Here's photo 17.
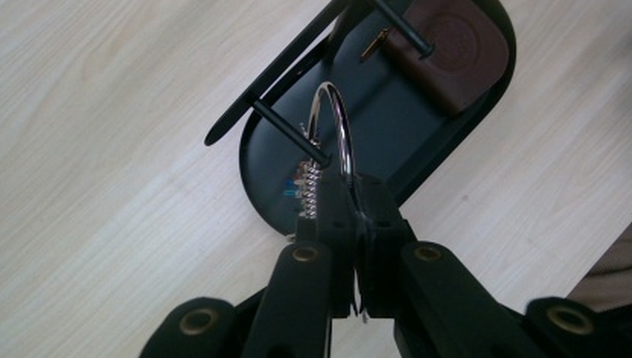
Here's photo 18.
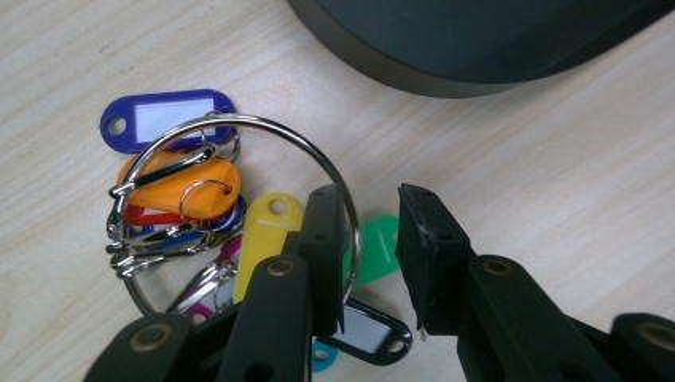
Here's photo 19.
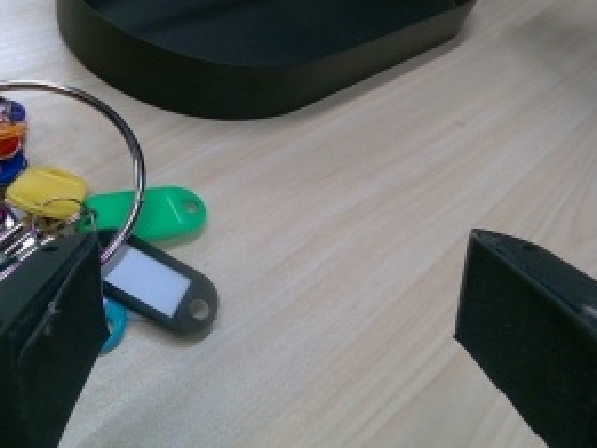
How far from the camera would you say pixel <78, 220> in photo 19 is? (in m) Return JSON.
{"value_m": 0.151}

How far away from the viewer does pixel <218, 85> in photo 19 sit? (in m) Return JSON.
{"value_m": 0.207}

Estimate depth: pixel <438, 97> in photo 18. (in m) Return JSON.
{"value_m": 0.134}

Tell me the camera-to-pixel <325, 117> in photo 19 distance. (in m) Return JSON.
{"value_m": 0.248}

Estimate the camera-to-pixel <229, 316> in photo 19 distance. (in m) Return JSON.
{"value_m": 0.164}

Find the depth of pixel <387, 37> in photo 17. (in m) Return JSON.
{"value_m": 0.297}

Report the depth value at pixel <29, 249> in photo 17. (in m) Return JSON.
{"value_m": 0.291}

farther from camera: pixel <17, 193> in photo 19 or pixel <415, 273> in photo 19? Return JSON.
{"value": "pixel <415, 273> in photo 19"}

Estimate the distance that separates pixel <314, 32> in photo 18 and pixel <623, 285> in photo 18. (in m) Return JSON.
{"value_m": 0.167}

